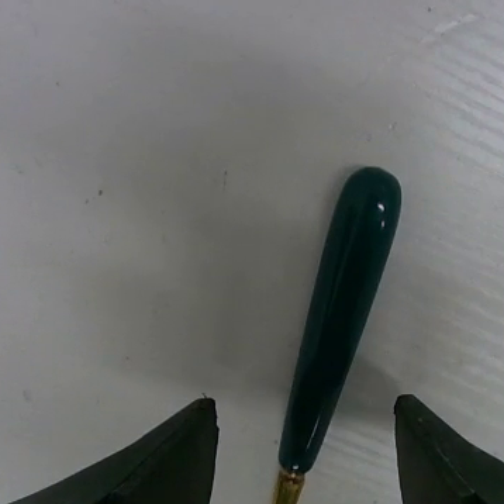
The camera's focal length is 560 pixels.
Would taping a card over the right half of the image leave the green handle mostly uncovered?
=> no
If the image were rotated by two quarter turns, would the green handle sit on the left or right?
=> left
